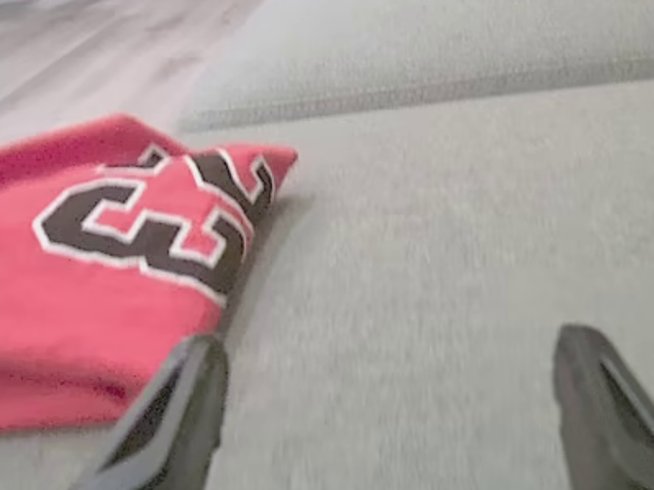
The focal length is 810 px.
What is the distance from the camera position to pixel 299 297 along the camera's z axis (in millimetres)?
289

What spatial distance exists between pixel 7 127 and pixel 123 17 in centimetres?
102.8

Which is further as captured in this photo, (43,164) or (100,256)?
(43,164)

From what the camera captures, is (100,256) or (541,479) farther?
(100,256)

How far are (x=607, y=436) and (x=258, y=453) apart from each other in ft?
0.51

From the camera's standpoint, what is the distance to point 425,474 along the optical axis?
211 mm

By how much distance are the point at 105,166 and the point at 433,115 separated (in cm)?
18.8

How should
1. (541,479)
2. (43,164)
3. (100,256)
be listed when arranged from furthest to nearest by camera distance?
(43,164), (100,256), (541,479)

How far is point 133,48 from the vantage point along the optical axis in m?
2.42

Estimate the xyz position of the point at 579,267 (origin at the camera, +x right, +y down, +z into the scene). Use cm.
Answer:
(8.7, 0.8, 27.3)

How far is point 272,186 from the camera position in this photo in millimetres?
347

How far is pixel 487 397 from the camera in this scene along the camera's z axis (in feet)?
0.75

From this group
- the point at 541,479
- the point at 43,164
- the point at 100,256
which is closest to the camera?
the point at 541,479

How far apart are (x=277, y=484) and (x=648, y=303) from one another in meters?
0.13

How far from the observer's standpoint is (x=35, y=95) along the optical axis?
7.051 feet

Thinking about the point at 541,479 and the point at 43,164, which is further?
the point at 43,164

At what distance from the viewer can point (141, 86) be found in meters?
2.05

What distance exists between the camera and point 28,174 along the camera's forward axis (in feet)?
1.07

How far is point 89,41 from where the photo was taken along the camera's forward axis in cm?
260.8

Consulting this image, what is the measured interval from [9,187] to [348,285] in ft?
0.45

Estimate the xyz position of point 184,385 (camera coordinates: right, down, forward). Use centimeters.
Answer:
(-1.7, 1.7, 9.6)

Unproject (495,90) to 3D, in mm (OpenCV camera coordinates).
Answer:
(131, -118, 625)

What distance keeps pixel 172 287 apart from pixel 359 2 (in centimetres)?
55.2
